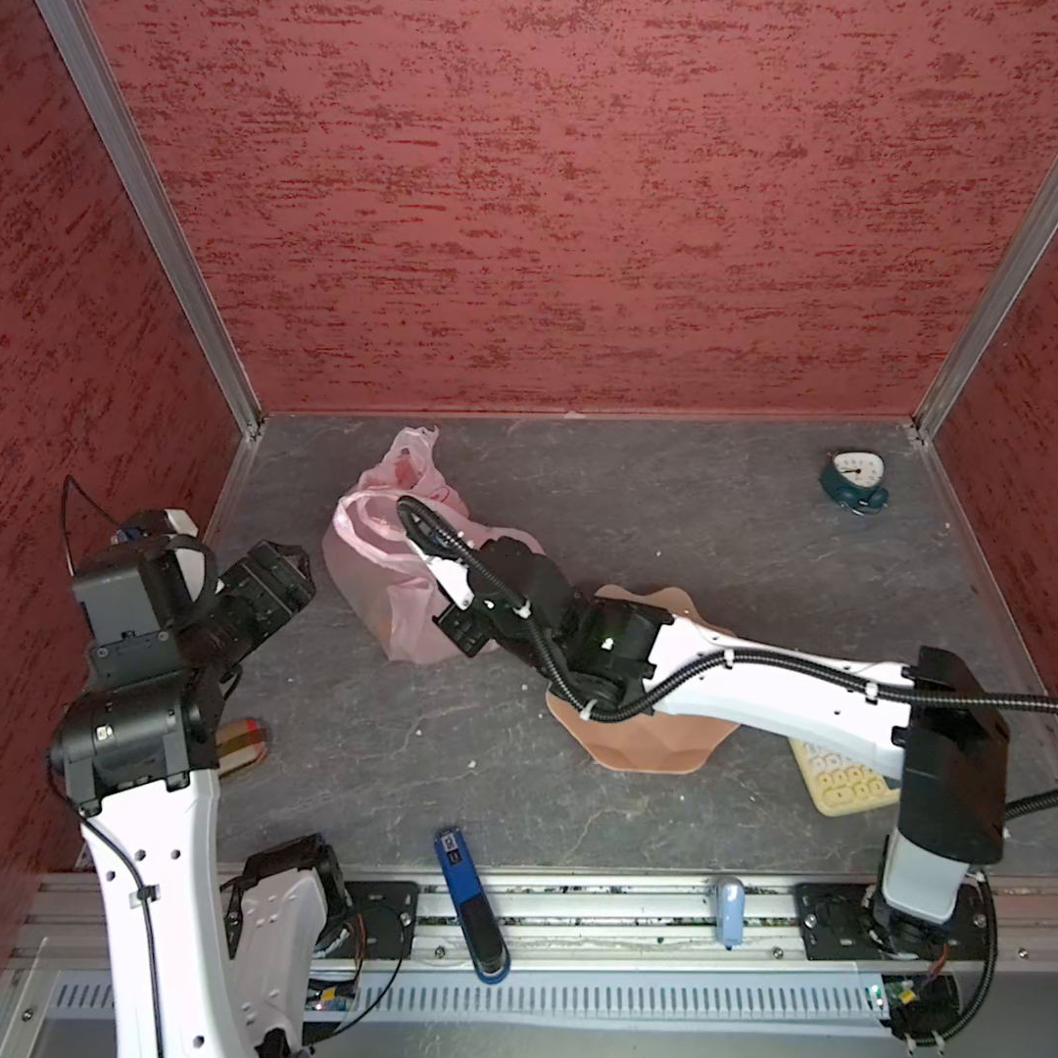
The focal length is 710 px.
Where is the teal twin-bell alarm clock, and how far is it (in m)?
(854, 480), 1.108 m
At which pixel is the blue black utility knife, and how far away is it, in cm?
(486, 950), 70.0 cm
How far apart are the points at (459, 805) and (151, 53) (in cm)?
94.8
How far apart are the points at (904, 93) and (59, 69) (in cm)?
98.4
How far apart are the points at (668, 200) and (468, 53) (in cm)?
30.7
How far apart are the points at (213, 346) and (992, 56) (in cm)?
113.0
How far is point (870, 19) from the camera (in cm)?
79.0
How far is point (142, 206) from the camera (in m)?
0.944
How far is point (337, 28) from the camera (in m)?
0.794
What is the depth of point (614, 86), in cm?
83.9
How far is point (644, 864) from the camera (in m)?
0.797
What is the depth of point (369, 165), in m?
0.923
